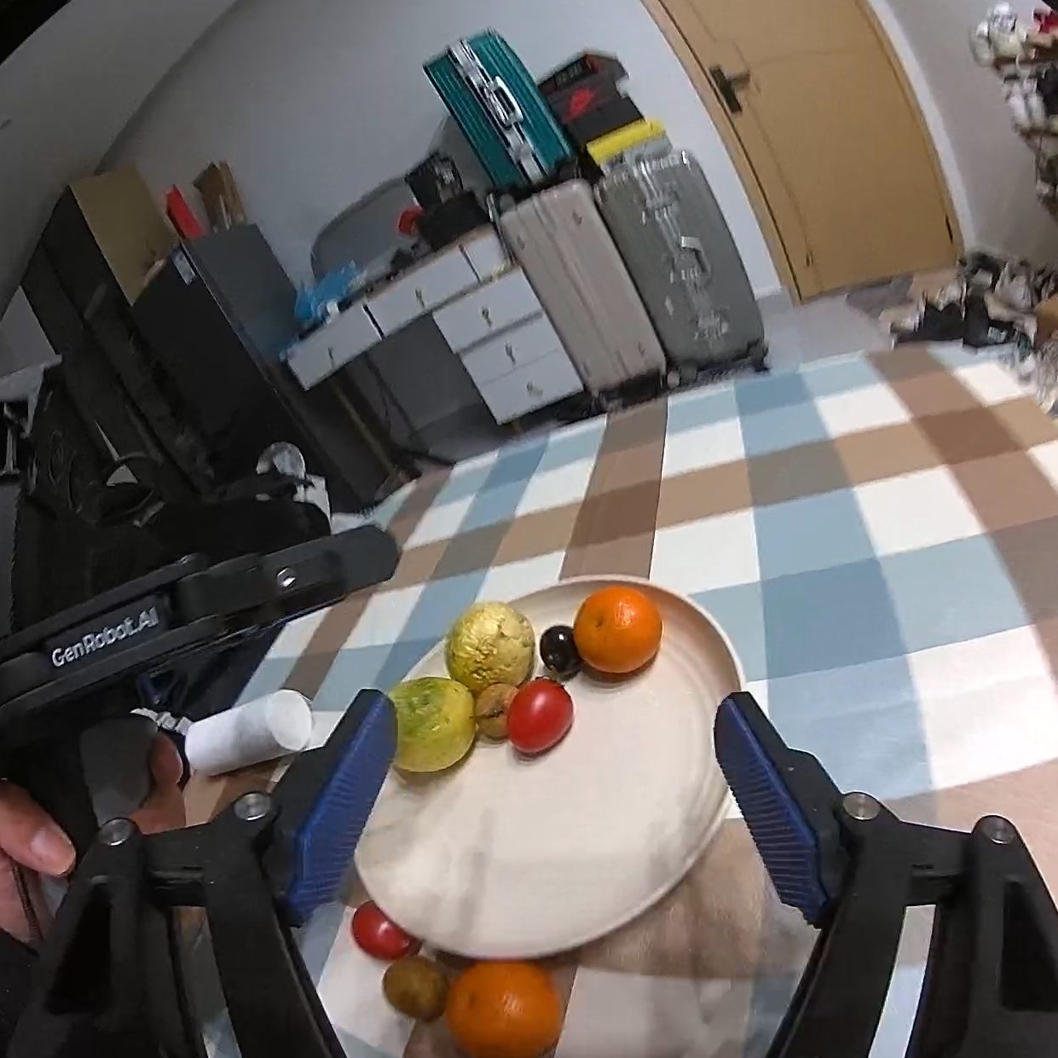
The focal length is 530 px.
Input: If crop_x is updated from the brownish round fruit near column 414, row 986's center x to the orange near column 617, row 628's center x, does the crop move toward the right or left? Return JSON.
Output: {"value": "right"}
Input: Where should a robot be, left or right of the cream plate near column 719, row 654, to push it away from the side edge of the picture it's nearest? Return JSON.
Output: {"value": "right"}
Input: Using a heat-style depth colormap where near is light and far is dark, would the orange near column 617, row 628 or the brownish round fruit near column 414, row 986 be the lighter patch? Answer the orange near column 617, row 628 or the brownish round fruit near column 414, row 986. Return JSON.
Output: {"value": "the brownish round fruit"}
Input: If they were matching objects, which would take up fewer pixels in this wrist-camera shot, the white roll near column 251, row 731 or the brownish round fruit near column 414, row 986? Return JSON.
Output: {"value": "the white roll"}
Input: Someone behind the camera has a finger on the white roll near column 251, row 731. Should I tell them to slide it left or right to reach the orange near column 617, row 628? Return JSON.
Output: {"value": "right"}
